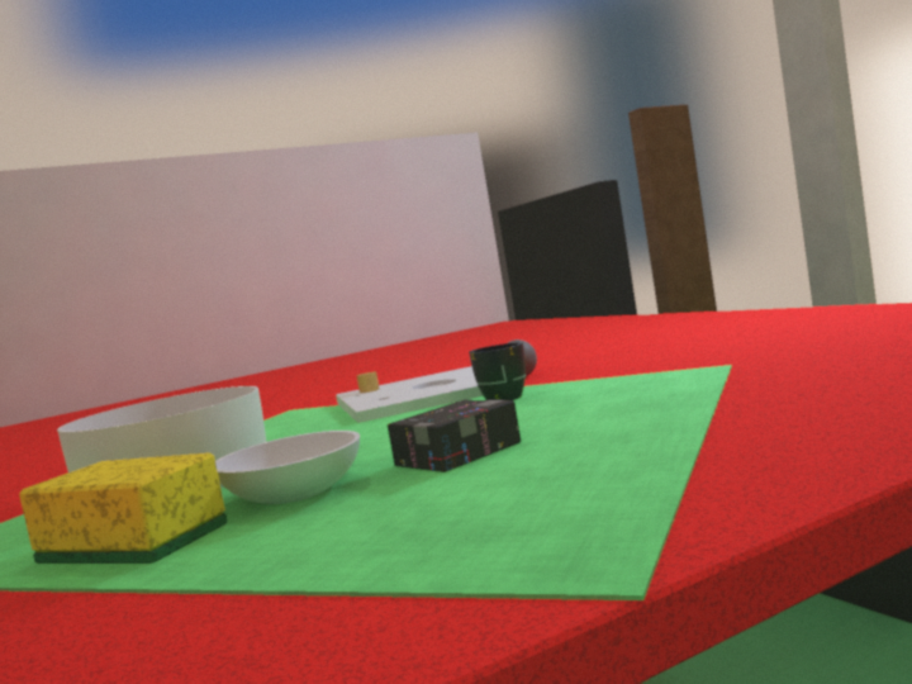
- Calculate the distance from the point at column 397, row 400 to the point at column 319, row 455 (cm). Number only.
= 26.8
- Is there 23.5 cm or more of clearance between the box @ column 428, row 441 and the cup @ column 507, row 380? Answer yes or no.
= No.
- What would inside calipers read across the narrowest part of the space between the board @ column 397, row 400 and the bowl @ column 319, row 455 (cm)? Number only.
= 16.8
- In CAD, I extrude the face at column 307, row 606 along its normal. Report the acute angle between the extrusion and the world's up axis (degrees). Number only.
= 0
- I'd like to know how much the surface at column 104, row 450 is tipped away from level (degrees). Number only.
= 88
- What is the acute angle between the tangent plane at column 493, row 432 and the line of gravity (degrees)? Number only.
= 0
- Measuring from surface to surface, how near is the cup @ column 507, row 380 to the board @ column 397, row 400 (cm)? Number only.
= 2.0
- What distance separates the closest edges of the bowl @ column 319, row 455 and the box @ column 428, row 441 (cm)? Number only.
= 2.0
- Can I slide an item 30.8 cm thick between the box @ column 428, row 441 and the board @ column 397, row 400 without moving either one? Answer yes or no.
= No.
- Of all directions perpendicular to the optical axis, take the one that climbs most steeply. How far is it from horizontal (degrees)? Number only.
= 85
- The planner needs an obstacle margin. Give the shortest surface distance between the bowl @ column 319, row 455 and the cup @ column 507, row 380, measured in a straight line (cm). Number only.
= 18.3
